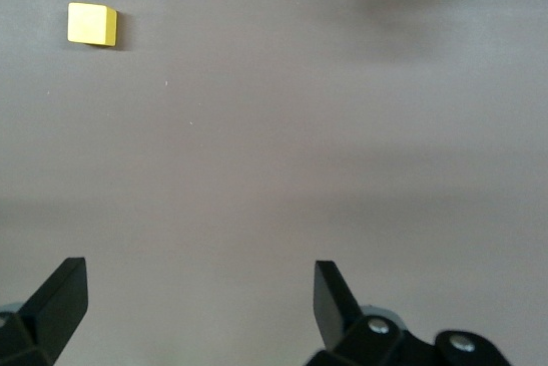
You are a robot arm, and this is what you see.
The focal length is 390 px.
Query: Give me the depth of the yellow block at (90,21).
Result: Roughly 49.6 cm.
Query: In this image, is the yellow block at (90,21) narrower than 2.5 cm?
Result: No
